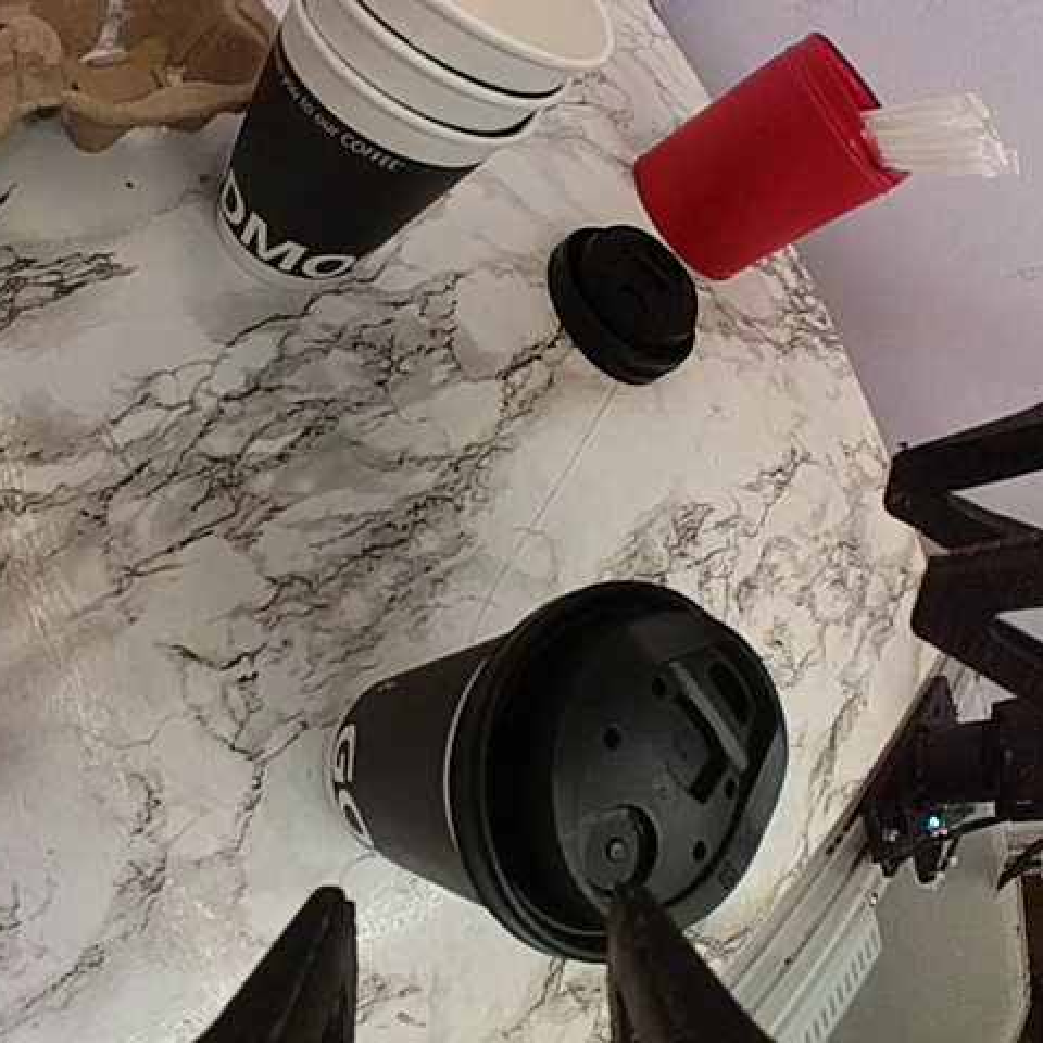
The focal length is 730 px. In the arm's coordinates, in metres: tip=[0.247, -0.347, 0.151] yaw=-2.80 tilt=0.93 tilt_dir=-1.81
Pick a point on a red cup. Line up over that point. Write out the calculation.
Red cup: pixel (776, 157)
Going straight down, the gripper lands at: (211, 827)
Error right in the image ≈ 0.247 m
Error up in the image ≈ 0.338 m
Image right, in the arm's axes = (cos(yaw), sin(yaw)) = (cos(-2.80), sin(-2.80)) = (-0.942, -0.335)
Image up, in the arm's axes = (-sin(yaw), cos(yaw)) = (0.335, -0.942)
Move = error right × image right + error up × image up = 0.247 × (-0.942, -0.335) + 0.338 × (0.335, -0.942) = (-0.119, -0.401) m
New position = tip + move = (0.247, -0.347) + (-0.119, -0.401) = (0.128, -0.748) m
Distance to move = √((-0.119)² + (-0.401)²) = 0.418 m
Lined up before the move (within 0.02 m)? 0.418 ≥ 0.02, so no
